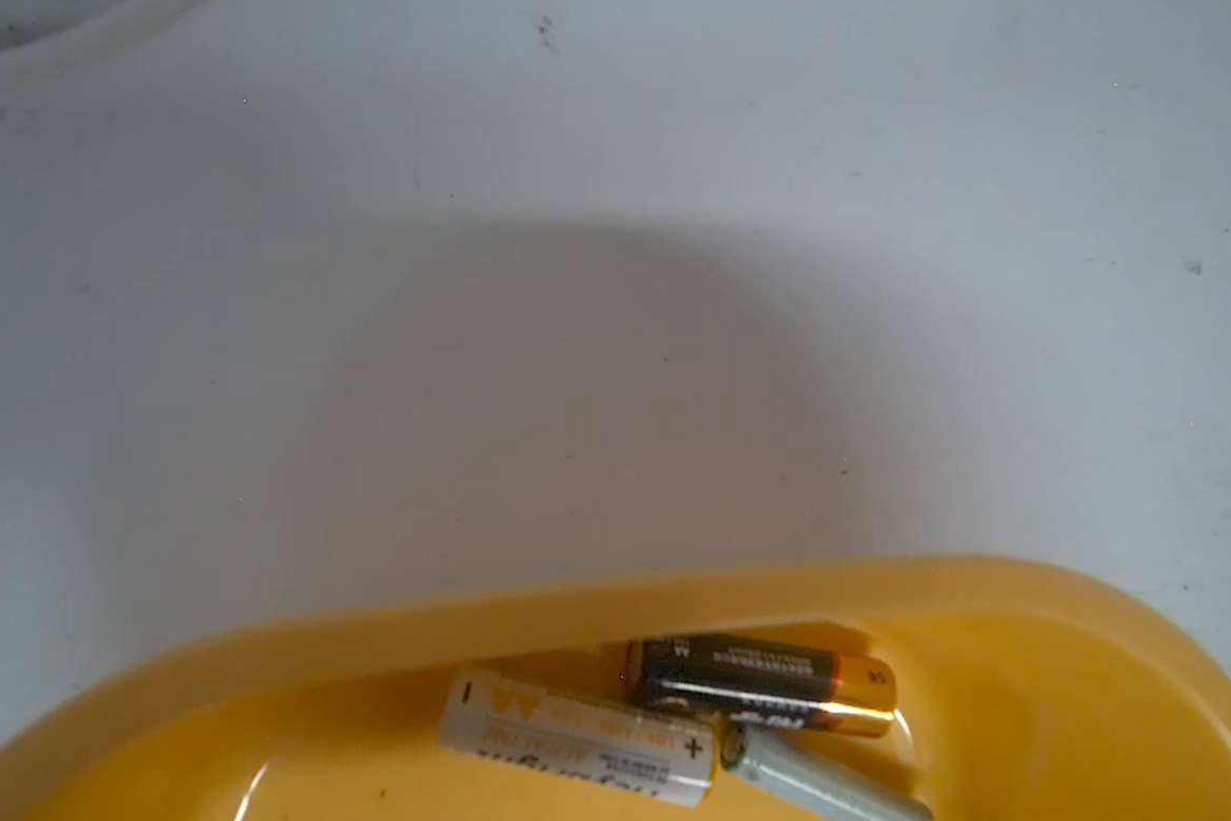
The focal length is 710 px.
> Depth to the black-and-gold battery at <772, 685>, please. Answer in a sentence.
I'd say 5.1 inches.
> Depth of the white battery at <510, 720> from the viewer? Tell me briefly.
About 4.8 inches from the camera.
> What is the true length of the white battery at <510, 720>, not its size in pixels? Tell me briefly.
Probably 1.9 inches.
